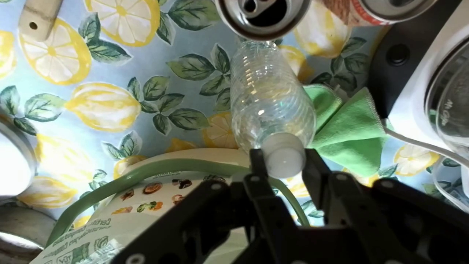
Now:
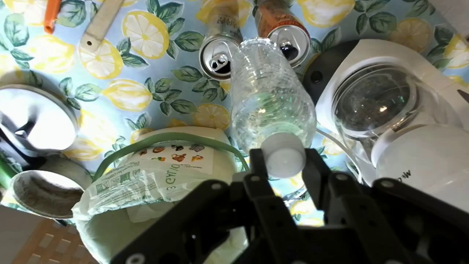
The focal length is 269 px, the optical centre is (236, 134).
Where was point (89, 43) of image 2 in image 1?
[34, 26]
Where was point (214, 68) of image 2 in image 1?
[248, 14]
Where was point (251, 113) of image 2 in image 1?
moved
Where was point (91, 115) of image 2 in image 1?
[54, 142]
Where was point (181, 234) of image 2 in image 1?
on the gripper
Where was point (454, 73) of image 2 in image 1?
out of view
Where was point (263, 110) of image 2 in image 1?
moved
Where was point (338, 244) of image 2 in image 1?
on the gripper
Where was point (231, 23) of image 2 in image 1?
out of view
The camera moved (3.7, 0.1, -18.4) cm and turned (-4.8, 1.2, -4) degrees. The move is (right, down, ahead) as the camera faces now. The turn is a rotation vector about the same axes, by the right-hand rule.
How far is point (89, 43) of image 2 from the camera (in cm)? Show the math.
In image 1: (34, 26)
Lens distortion: small
Corrected for the turn = (34, 26) rotated by (4.8, -1.2, 4) degrees = (26, -18)
Parallax in x = 26 - 89 = -63 px
Pixels from centre = 26 - 236 = -210 px
Depth = (focal length * move right - pixels from centre * move ahead) / parallax = (269 * 3.7 - (-210) * (-18.4)) / (-63) = (995.3 - 3864) / (-63) = -2868.7 / (-63) = 45.5 cm
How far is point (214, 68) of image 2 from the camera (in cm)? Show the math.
In image 1: (248, 14)
Lens distortion: small
Corrected for the turn = (248, 14) rotated by (4.8, -1.2, 4) degrees = (252, -13)
Parallax in y = -13 - 68 = -81 px
Pixels from centre = -13 - 134 = -147 px
Depth = (focal length * move down - pixels from centre * move ahead) / parallax = (269 * 0.1 - (-147) * (-18.4)) / (-81) = (26.9 - 2704.8) / (-81) = -2677.9 / (-81) = 33.1 cm
